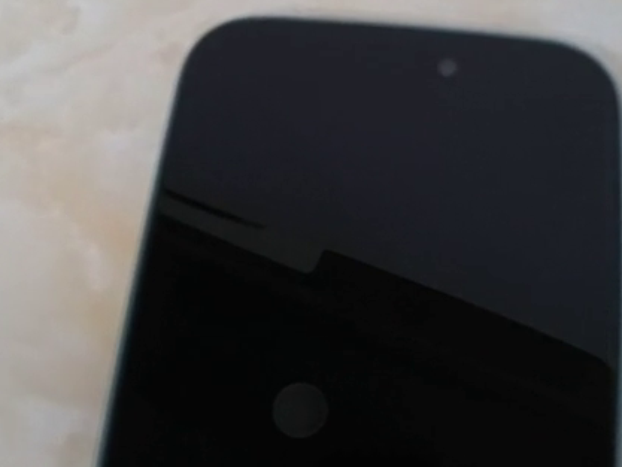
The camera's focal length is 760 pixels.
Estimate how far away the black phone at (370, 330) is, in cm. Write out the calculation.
Actual size ~ 6.9 cm
Opposite edges: (129, 317), (619, 345)
Apparent size = sqrt((619 - 129)**2 + (345 - 317)**2) = 491 px
Distance = focal length * actual size / apparent size = 760 * 6.9 / 491 = 10.7 cm
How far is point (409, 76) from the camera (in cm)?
11.7
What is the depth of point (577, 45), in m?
0.13
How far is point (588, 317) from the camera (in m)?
0.10
